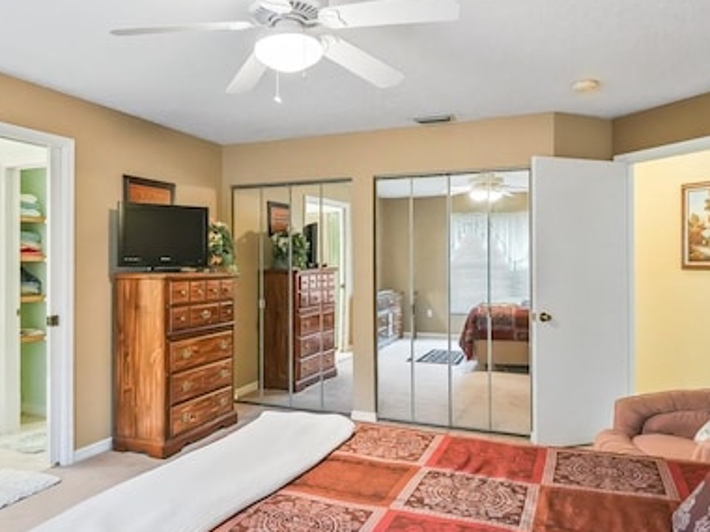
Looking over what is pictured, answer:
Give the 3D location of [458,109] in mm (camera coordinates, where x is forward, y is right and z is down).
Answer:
(4187, 751, -1157)

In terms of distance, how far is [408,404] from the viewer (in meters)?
4.93

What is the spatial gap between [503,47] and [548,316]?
2.04 metres

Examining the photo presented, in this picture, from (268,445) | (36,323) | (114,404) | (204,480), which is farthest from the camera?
(36,323)

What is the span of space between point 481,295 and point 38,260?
3.74 metres

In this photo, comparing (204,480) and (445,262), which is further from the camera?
(445,262)

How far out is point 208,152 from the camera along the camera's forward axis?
202 inches

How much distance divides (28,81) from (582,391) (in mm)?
4352

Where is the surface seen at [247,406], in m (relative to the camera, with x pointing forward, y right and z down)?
(5.26, -1.05, 1.35)

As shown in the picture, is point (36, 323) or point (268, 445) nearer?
point (268, 445)

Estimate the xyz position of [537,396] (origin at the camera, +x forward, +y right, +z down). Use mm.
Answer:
(4171, 1320, 962)

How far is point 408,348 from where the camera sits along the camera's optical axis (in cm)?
495

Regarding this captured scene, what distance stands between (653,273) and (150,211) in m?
4.55

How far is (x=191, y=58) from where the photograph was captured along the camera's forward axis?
298cm

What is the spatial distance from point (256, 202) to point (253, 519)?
4065 millimetres

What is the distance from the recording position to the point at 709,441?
8.90 feet

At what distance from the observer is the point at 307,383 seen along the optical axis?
546 centimetres

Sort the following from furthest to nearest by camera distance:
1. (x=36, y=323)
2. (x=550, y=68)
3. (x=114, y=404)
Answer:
(x=36, y=323) → (x=114, y=404) → (x=550, y=68)

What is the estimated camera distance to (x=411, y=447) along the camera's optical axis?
2336 millimetres

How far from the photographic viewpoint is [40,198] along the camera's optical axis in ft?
15.3

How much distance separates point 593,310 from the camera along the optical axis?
4306 mm

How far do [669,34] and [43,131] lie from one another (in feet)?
11.8

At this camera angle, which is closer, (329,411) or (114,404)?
(114,404)
